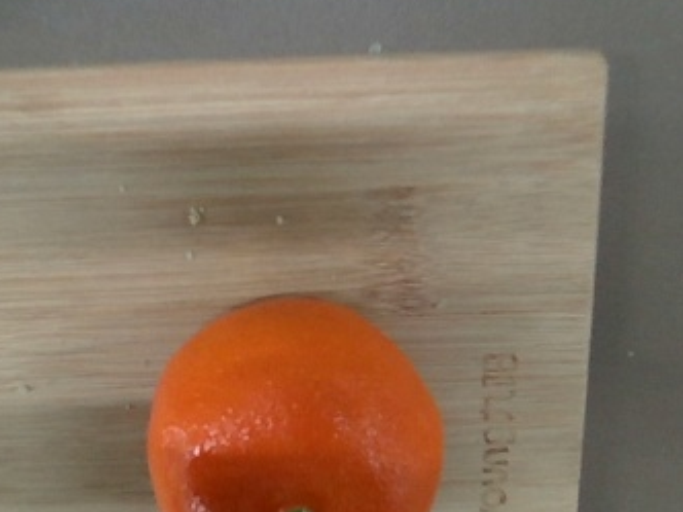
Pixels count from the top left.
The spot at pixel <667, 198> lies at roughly 9 inches from the camera.
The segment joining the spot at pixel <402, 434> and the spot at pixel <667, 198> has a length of 4 inches.
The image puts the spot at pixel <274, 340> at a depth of 7 inches.
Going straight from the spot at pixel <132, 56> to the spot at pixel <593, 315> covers 6 inches.
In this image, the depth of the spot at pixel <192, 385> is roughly 7 inches.
